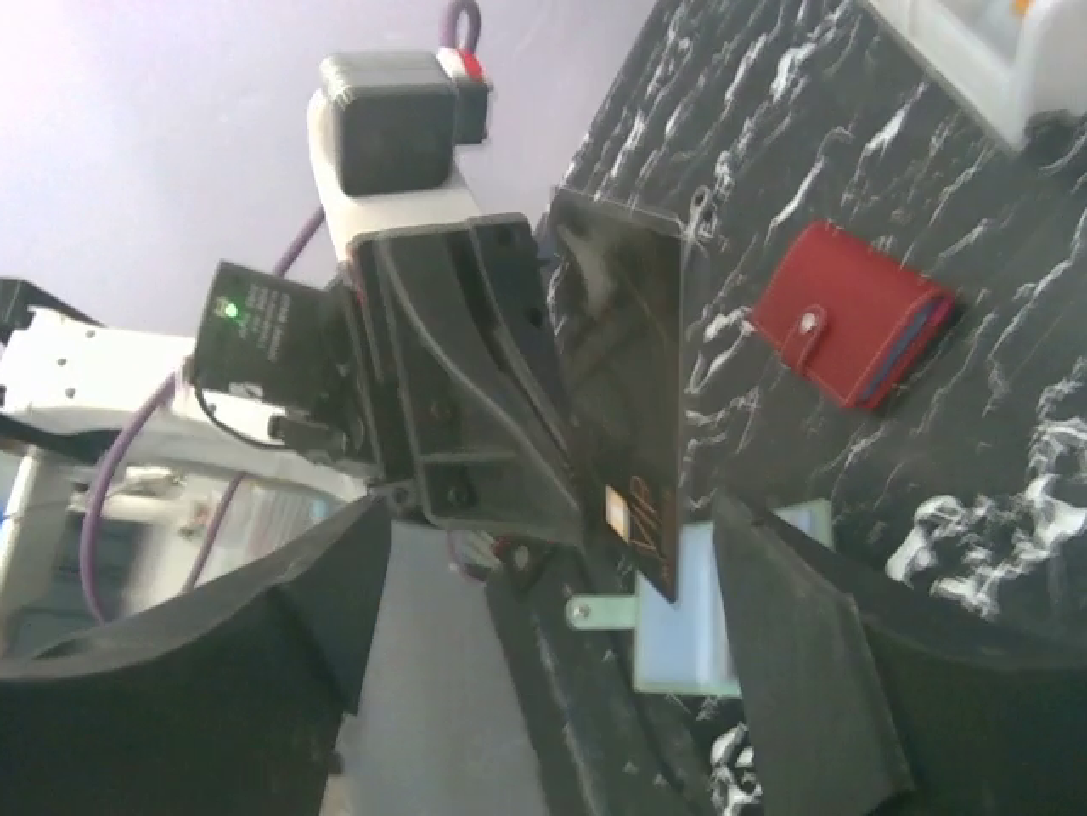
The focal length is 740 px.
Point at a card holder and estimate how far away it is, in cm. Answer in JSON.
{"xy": [848, 315], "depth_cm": 39.8}
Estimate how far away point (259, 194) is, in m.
0.767
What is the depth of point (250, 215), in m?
0.776
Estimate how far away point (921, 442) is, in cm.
36.7
